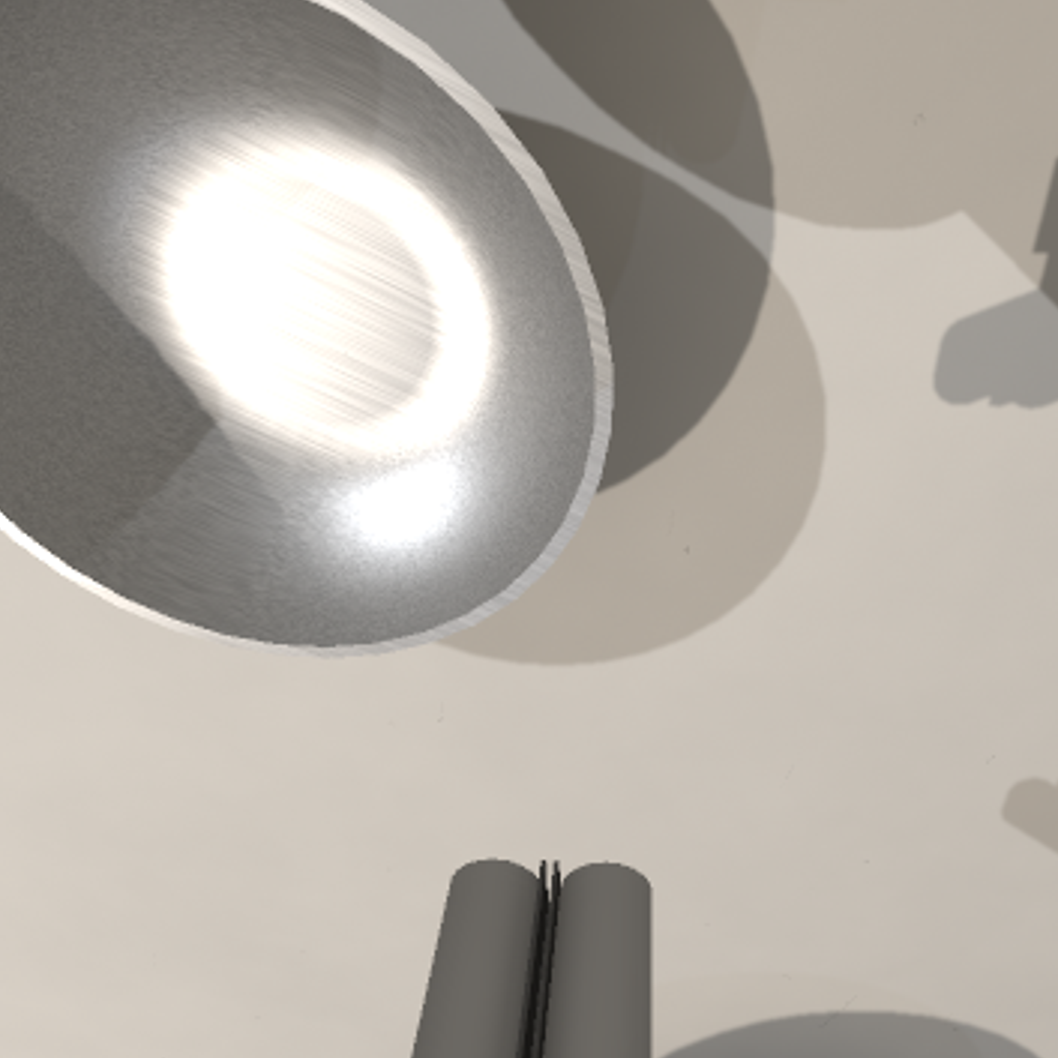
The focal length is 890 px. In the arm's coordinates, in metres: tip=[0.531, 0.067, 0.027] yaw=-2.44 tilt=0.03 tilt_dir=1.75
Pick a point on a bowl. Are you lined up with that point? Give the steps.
Bowl: at (232, 304)
Spot straight below the gripper: (602, 502)
Offset right in the picture ≈ -0.073 m
Offset up in the picture ≈ 0.045 m
Picture right, in the arm's axes = (cos(yaw), sin(yaw)) = (cos(-2.44), sin(-2.44)) = (-0.764, -0.645)
Picture up, in the arm's axes = (-sin(yaw), cos(yaw)) = (0.645, -0.764)
Move = offset right × picture right + offset up × picture up = -0.073 × (-0.764, -0.645) + 0.045 × (0.645, -0.764) = (0.085, 0.013) m
Target = tip + move = (0.531, 0.067) + (0.085, 0.013) = (0.616, 0.080) m
Distance to move = √(0.085² + 0.013²) = 0.086 m
Lined up (within 0.02 m)? 0.086 ≥ 0.02, so no
